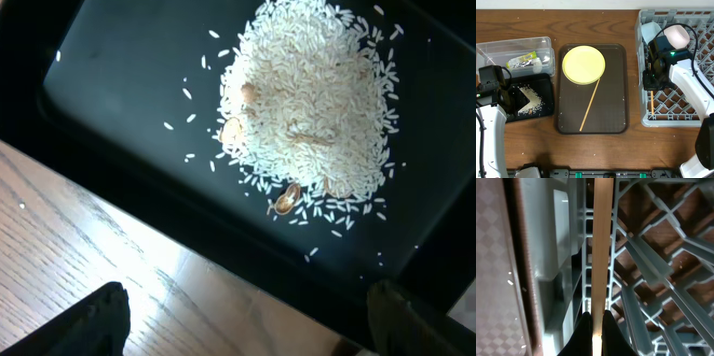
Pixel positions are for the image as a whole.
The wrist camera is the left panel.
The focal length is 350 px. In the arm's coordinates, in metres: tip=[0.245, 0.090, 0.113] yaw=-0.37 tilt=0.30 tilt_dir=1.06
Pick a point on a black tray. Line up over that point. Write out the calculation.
Black tray: at (93, 56)
Going straight down, the gripper lands at: (236, 199)
Offset right in the picture ≈ -0.082 m
Offset up in the picture ≈ 0.083 m
Picture right, in the arm's axes = (cos(yaw), sin(yaw)) = (cos(-0.37), sin(-0.37)) = (0.932, -0.362)
Picture up, in the arm's axes = (-sin(yaw), cos(yaw)) = (0.362, 0.932)
Move = offset right × picture right + offset up × picture up = -0.082 × (0.932, -0.362) + 0.083 × (0.362, 0.932) = (-0.046, 0.107) m
Goal = tip + move = (0.245, 0.090) + (-0.046, 0.107) = (0.199, 0.197) m
Distance to move = √((-0.046)² + 0.107²) = 0.116 m
Lined up to begin with (within 0.02 m)? 0.116 ≥ 0.02, so no
